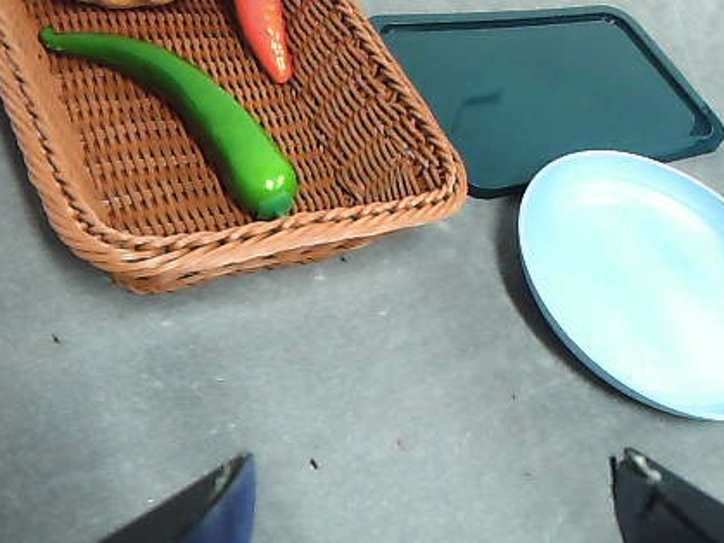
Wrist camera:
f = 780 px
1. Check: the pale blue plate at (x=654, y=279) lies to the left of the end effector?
No
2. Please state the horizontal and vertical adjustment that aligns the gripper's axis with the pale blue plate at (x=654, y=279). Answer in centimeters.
Aligning the claw with the pale blue plate at (x=654, y=279) in the gripper frame takes 13.8 centimeters to the right and 8.0 centimeters down.
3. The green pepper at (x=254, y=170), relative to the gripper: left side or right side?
With respect to the fingers, the green pepper at (x=254, y=170) is located on the left.
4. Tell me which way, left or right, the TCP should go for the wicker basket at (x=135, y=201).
In this image, the wicker basket at (x=135, y=201) sits on the gripper's left.
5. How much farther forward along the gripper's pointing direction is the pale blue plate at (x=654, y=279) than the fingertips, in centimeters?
For the fingertips to be even with the pale blue plate at (x=654, y=279), the arm must advance 36.5 centimeters.
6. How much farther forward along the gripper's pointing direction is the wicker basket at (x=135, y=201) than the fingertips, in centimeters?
For the fingertips to be even with the wicker basket at (x=135, y=201), the arm must advance 26.2 centimeters.
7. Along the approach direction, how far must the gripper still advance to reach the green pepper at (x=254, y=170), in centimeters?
The gripper's remaining advance to be level with the green pepper at (x=254, y=170) is 26.4 centimeters.
